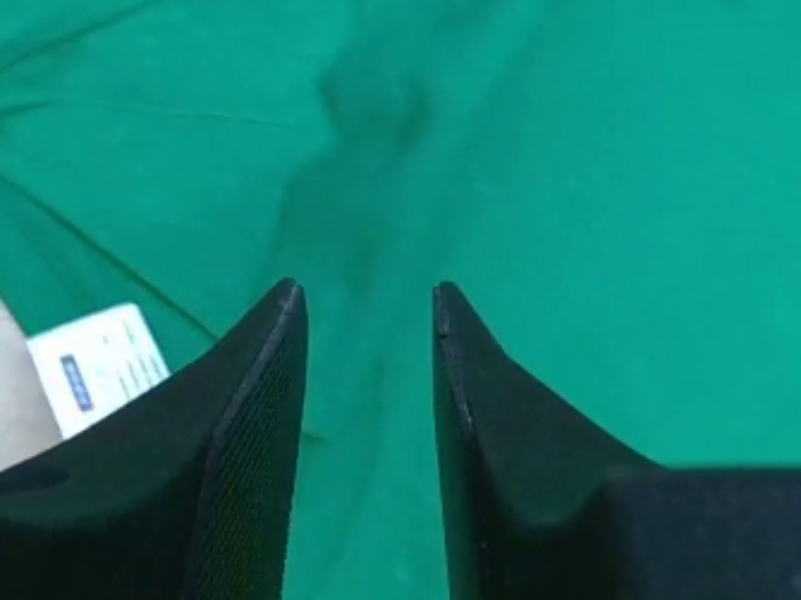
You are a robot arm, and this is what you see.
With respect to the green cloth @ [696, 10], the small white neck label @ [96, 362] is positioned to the left in the frame.
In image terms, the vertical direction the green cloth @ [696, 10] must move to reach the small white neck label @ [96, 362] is down.
